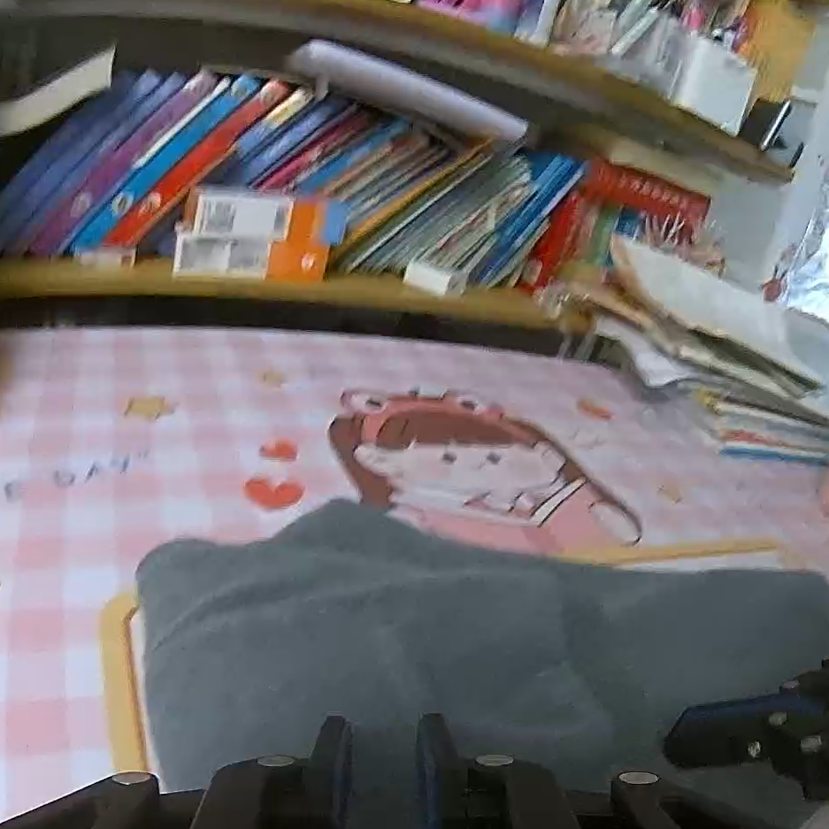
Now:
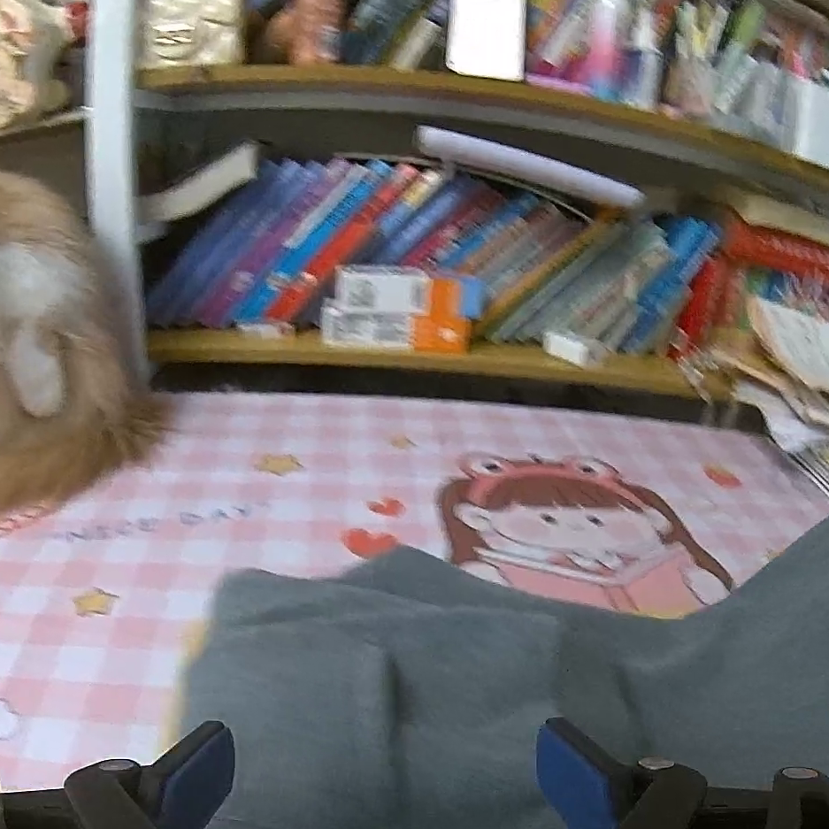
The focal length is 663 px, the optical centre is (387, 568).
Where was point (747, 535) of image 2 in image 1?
[634, 470]
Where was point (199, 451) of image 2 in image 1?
[52, 398]
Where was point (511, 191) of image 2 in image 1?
[382, 116]
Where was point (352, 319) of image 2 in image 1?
[205, 246]
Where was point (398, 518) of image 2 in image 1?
[295, 464]
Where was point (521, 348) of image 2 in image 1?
[377, 277]
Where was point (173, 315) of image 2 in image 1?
[3, 242]
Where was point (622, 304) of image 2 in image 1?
[482, 236]
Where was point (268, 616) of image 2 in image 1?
[241, 599]
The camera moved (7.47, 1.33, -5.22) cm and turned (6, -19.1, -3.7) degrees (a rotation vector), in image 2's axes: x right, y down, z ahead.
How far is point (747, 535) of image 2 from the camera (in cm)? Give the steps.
In image 1: (634, 470)
Lens distortion: too large to triangulate
Depth by eye: about 47.7 cm
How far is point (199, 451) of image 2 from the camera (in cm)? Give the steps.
In image 1: (52, 398)
Lens distortion: too large to triangulate
Depth by eye: about 51.9 cm
